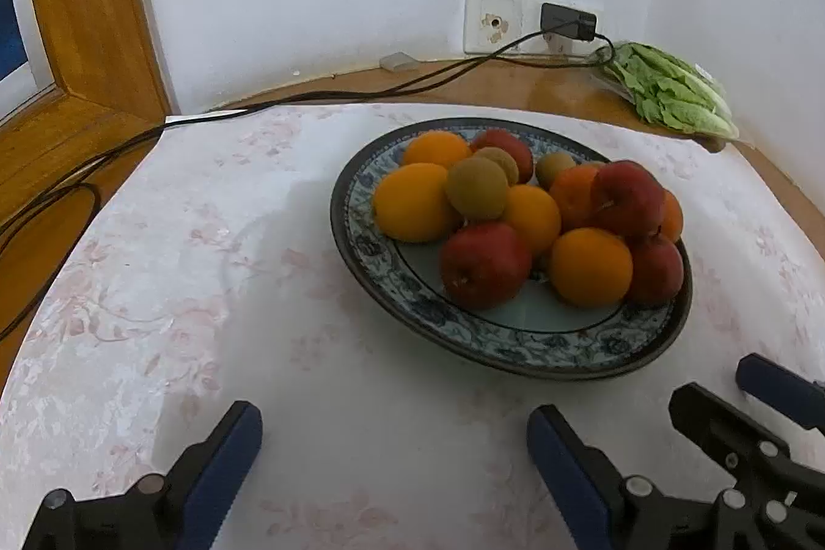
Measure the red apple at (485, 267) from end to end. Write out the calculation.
True size: about 2.9 cm
Edge pixels: (469, 225), (500, 303)
Size in the image = sqrt((500 - 469)^2 + (303 - 225)^2) = 84 px
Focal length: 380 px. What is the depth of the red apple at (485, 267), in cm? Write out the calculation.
Depth = focal length * true size / size in the image = 380 * 2.9 / 84 = 13.1 cm
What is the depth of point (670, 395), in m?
0.119
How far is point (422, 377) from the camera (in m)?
0.127
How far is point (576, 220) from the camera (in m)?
0.144
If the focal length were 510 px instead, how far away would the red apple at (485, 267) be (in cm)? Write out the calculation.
Depth = focal length * true size / size in the image = 510 * 2.9 / 84 = 17.6 cm
